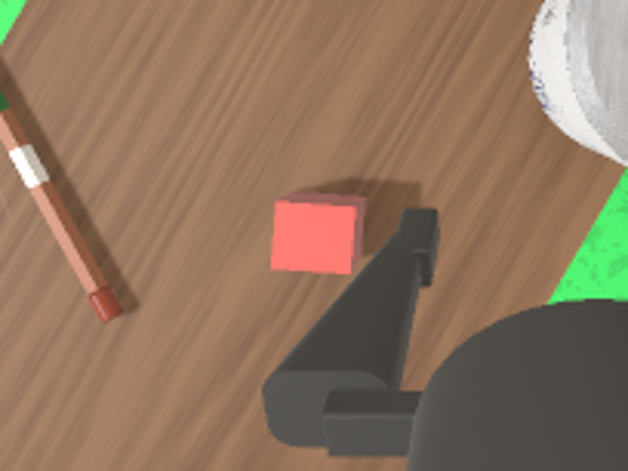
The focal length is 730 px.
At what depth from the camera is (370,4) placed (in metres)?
0.265

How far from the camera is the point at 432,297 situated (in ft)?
0.923

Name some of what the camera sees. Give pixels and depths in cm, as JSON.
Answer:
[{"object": "pencil", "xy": [38, 180], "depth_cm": 29.4}, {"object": "block", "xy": [318, 232], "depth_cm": 26.0}]

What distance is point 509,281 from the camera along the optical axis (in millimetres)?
274

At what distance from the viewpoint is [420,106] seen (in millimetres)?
268

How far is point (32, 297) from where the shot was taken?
0.310 meters

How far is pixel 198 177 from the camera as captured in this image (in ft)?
0.951

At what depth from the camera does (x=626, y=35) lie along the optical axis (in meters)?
0.148
